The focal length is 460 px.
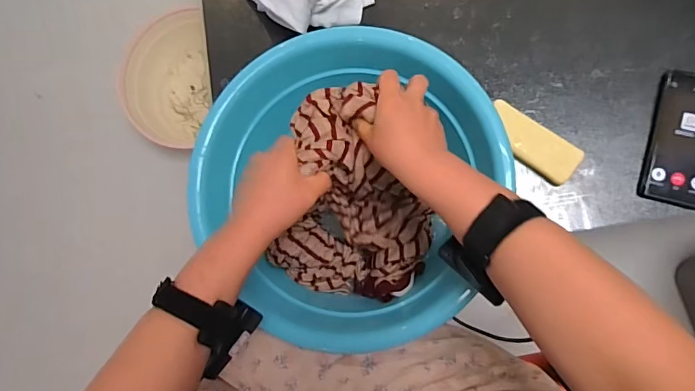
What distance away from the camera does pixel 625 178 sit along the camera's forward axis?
578mm

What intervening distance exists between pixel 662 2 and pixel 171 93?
39.88 inches

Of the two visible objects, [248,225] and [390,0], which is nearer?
[248,225]

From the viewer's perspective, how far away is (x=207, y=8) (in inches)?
27.05

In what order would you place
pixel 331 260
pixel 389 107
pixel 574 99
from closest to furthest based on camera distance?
pixel 389 107, pixel 331 260, pixel 574 99

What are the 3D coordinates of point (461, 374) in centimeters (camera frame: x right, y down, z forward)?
(11.7, 18.4, 47.1)

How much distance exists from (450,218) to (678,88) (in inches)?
16.46

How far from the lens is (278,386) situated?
510 millimetres

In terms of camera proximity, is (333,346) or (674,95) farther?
(674,95)

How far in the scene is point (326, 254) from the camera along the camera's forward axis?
1.759 ft

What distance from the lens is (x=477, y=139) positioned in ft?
1.66

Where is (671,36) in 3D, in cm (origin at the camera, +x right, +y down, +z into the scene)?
(42.1, -20.6, 59.5)

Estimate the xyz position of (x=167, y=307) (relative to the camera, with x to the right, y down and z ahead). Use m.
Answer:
(-0.142, 0.088, 0.362)

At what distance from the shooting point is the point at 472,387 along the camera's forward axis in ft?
1.53

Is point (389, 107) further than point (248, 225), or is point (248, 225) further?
point (389, 107)

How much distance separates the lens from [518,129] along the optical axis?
0.59 m

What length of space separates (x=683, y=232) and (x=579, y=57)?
0.54 metres

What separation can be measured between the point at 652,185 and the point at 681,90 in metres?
0.12

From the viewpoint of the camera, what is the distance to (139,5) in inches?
65.75

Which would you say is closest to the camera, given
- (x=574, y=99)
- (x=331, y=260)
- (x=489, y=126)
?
(x=489, y=126)

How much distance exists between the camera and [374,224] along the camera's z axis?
1.797ft

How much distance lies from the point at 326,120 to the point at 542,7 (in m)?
0.36

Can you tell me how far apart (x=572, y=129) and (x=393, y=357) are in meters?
0.37
